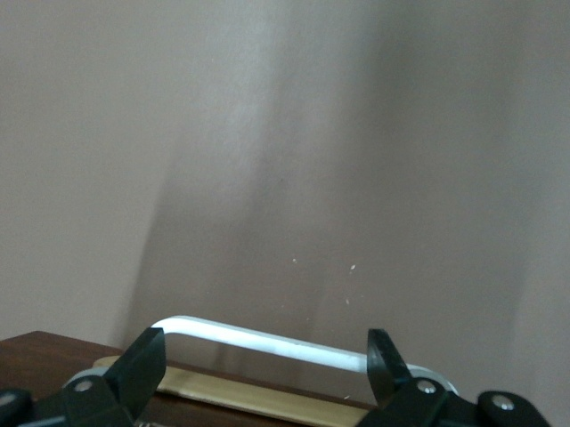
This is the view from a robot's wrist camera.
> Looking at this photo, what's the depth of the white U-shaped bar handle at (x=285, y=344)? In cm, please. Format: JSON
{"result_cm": 19.6}
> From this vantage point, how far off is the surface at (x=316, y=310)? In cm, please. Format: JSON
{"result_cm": 32.4}
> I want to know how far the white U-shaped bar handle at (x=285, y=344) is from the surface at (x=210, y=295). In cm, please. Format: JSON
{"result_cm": 14.8}
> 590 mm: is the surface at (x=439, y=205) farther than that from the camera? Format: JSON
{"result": false}
